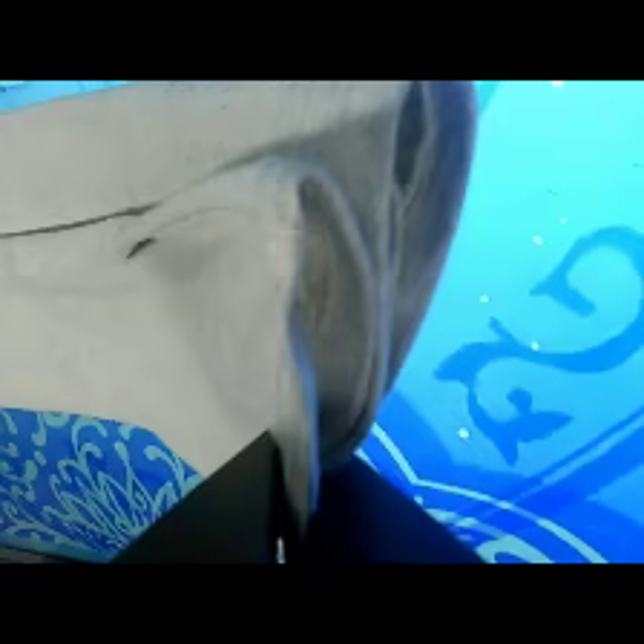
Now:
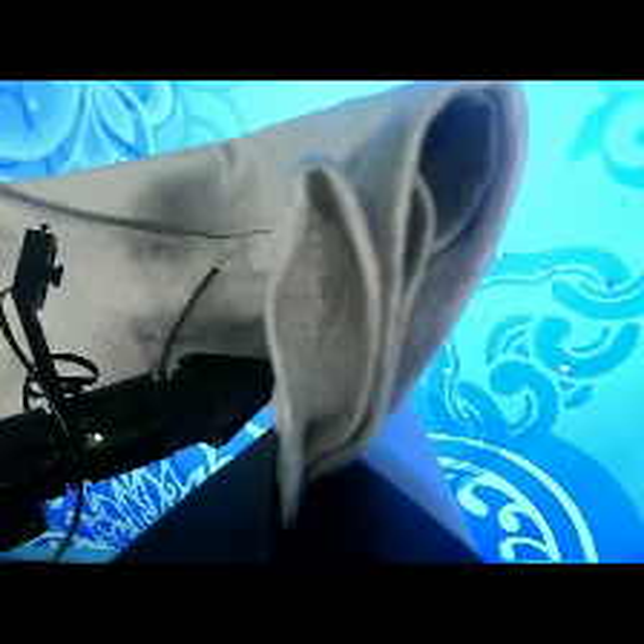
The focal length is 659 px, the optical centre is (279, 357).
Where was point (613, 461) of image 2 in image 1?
out of view
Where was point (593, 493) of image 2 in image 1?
out of view
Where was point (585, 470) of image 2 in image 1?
out of view
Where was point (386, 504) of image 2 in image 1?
on the gripper
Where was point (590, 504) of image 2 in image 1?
out of view
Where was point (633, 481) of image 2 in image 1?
out of view
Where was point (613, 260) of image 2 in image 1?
out of view
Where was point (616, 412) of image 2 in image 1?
out of view
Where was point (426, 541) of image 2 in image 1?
on the gripper
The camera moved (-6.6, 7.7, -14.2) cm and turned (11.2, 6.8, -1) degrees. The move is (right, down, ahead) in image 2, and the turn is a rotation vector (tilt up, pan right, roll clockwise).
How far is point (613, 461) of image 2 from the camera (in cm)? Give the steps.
Same point in image 1: out of view, so can't triangulate
Depth ≈ 42.2 cm
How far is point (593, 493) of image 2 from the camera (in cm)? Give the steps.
Same point in image 1: out of view, so can't triangulate
Depth ≈ 43.3 cm
